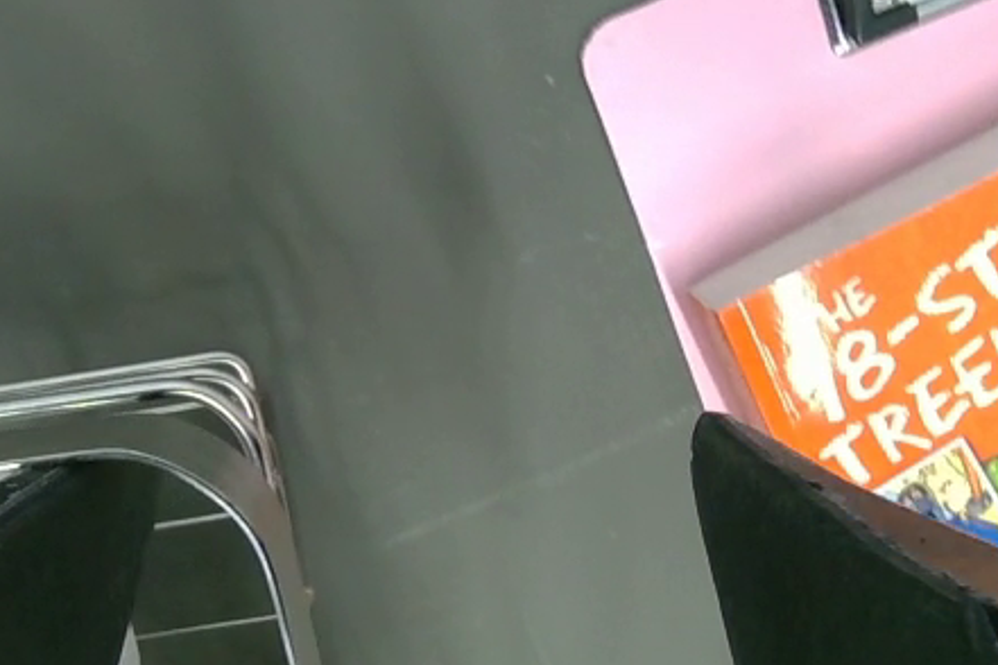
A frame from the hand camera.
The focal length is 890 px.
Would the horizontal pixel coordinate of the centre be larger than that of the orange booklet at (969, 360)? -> no
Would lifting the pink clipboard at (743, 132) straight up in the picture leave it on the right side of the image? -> yes
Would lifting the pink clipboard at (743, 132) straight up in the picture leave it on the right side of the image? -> yes
